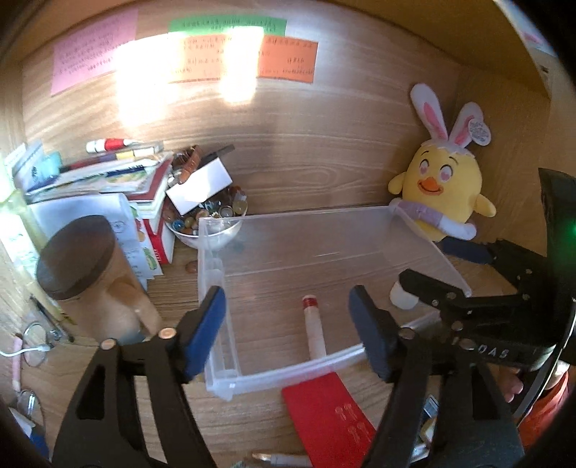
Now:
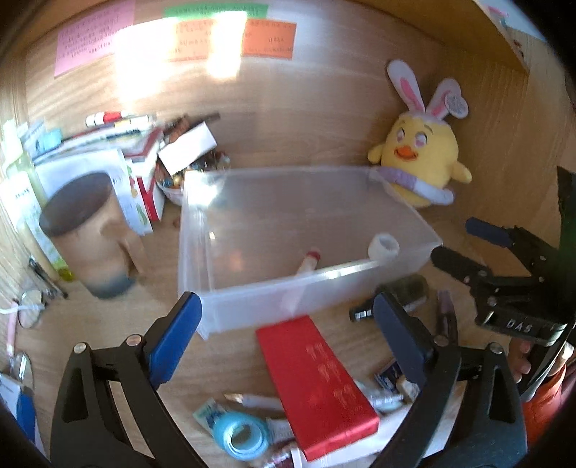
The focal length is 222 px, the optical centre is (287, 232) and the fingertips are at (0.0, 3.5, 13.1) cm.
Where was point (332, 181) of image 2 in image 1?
[356, 222]
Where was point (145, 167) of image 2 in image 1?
[152, 210]
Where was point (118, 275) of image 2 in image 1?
[128, 333]
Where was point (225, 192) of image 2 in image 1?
[241, 237]
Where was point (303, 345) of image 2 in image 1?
[331, 405]
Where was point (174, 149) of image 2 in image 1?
[184, 189]
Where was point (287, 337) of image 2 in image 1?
[315, 397]
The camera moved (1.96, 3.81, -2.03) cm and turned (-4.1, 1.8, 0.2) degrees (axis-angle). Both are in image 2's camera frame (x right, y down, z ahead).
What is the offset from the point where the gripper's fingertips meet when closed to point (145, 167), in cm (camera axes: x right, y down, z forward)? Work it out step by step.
Same point in image 1: (152, 210)
Lens distortion: too large to triangulate
Depth ≈ 21.1 cm
Right of the camera ≈ -16.6 cm
Down from the camera ≈ -7.5 cm
Offset = (right, down, depth) - fingertips = (-16.6, -7.5, 21.1) - (0.0, 3.5, 13.1) = (-16.6, -11.0, 8.0) cm
Between the fingers? no
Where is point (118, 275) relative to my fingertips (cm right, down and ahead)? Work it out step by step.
Same point in image 1: (128, 333)
Lens distortion: too large to triangulate
Depth ≈ 16.9 cm
Right of the camera ≈ -16.8 cm
Down from the camera ≈ 4.2 cm
Offset = (right, down, depth) - fingertips = (-16.8, 4.2, 16.9) - (0.0, 3.5, 13.1) = (-16.8, 0.7, 3.8) cm
Between the fingers? no
